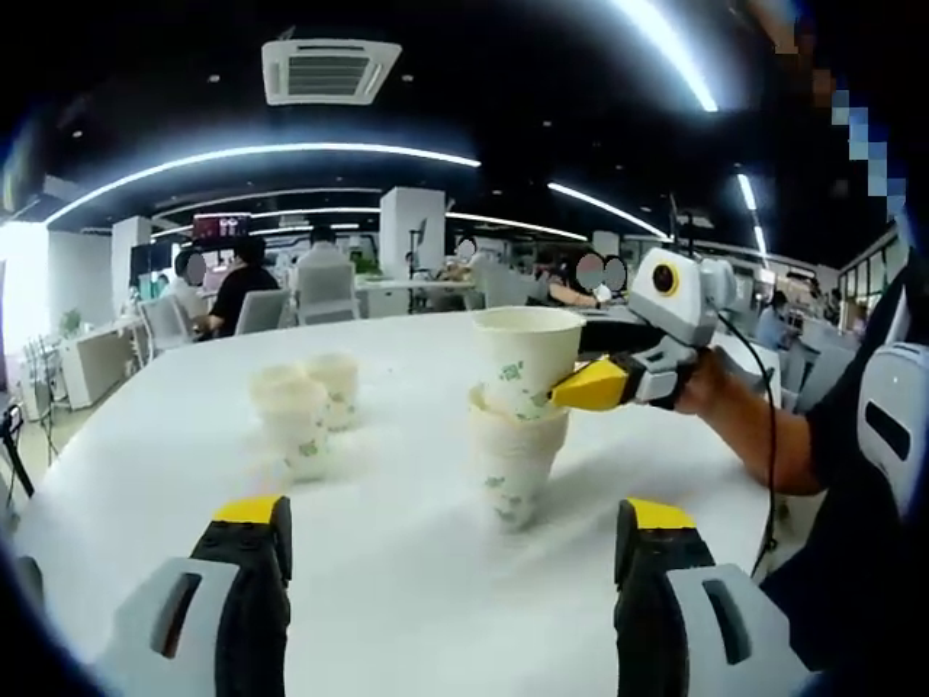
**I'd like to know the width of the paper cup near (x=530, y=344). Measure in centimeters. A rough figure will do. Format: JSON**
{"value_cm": 5}

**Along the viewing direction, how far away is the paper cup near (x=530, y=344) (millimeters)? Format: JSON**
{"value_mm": 157}

